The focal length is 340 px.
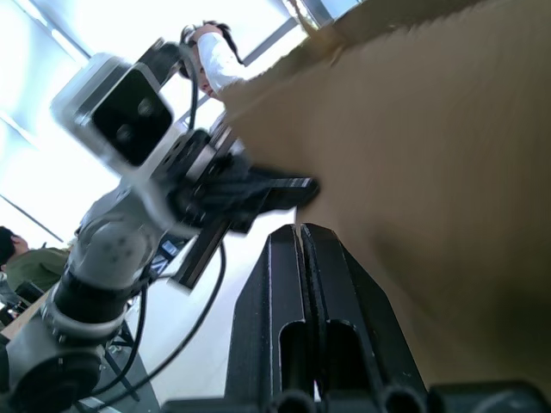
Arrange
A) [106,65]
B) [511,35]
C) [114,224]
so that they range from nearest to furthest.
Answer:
[511,35], [106,65], [114,224]

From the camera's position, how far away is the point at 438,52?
0.231ft

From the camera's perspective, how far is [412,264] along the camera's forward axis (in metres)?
0.087

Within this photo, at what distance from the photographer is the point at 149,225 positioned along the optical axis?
24.3 centimetres

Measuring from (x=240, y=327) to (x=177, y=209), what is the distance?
0.431 feet

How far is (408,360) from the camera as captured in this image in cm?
5.7

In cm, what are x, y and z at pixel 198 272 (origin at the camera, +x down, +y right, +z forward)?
(3.4, -3.7, 17.5)

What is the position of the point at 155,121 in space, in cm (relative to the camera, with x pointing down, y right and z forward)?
(-4.3, -5.8, 17.0)

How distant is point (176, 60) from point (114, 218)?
0.379 feet

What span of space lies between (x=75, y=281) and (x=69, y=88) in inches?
5.86

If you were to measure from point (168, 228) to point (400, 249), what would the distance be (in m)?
0.138

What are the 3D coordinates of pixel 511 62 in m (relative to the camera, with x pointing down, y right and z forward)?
(-0.029, 0.049, 0.067)

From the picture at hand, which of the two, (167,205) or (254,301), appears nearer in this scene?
(254,301)

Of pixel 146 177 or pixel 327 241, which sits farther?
pixel 146 177

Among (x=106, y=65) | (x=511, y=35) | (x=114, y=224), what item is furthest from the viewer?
(x=114, y=224)

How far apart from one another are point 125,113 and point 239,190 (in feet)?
0.216

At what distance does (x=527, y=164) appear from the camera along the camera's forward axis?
0.070 meters

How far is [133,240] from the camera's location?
24.0 cm

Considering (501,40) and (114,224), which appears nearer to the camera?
(501,40)

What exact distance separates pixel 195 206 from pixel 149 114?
5.2 cm

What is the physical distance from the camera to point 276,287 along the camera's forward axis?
0.223 feet

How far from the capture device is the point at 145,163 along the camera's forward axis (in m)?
0.173

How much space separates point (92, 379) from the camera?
26.1cm
